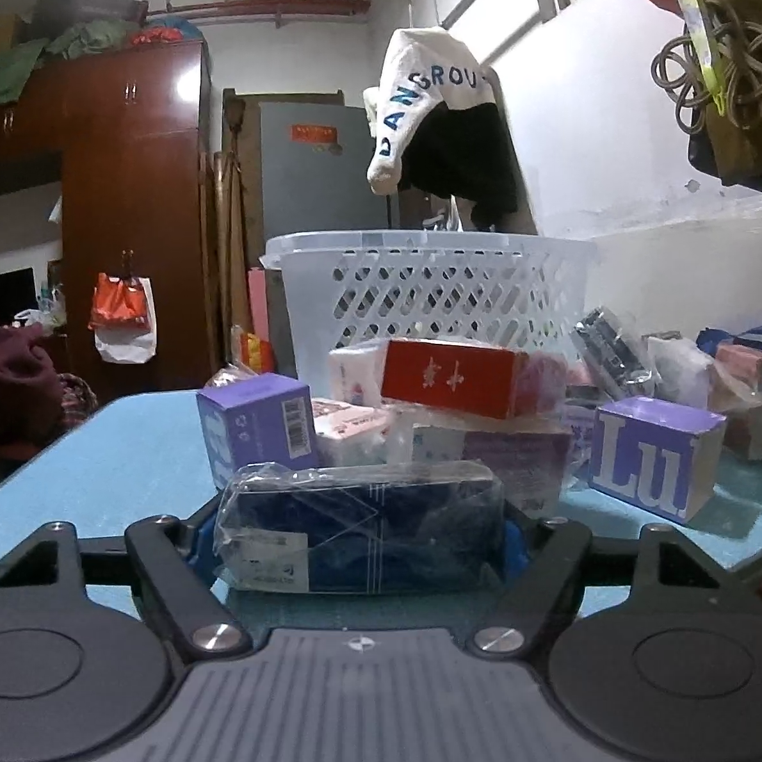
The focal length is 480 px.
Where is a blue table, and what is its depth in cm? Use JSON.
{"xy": [146, 452], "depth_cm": 27.1}
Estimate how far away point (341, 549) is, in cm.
12.4
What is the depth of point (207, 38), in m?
2.481
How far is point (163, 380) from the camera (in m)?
2.338
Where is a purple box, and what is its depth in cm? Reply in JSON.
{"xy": [258, 429], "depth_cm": 18.6}
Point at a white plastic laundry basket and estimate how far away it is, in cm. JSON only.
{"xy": [434, 292], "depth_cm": 35.0}
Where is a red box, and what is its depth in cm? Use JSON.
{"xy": [453, 378], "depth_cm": 16.6}
